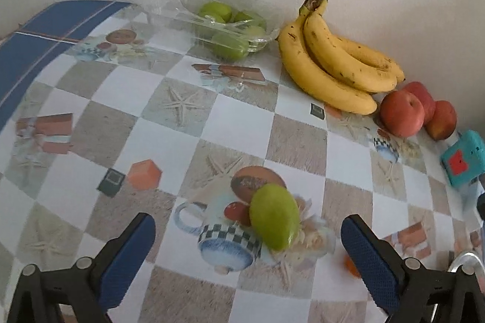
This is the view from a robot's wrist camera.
narrower than 7 cm, the green pear-shaped fruit at (275, 217)? Return a boolean. true
Report the depth value at the green pear-shaped fruit at (275, 217). 16.0 cm
